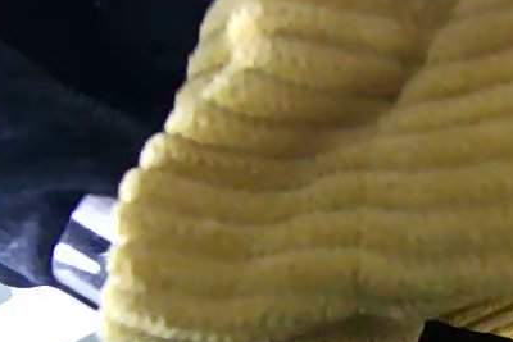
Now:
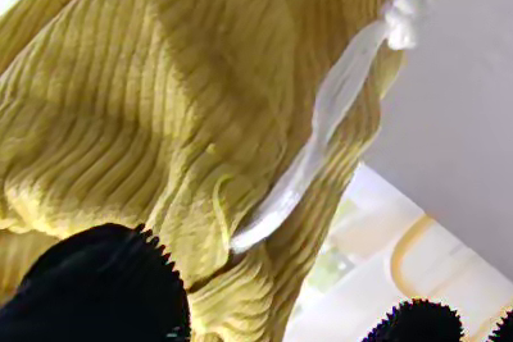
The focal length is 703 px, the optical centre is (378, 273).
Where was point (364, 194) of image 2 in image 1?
out of view
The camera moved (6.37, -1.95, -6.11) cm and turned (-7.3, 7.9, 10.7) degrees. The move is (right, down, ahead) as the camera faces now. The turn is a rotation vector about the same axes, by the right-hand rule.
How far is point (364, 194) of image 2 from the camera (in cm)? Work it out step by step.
Same point in image 1: out of view, so can't triangulate
Depth by eye ~ 63.4 cm
